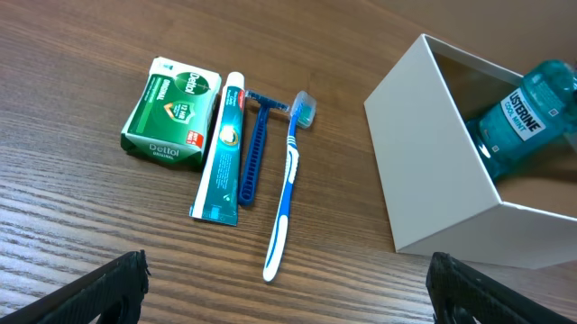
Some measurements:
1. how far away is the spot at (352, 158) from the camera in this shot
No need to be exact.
12 inches
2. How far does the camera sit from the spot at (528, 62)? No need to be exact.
25 inches
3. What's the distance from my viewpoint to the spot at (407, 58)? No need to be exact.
11 inches
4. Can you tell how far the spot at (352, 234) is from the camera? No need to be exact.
10 inches
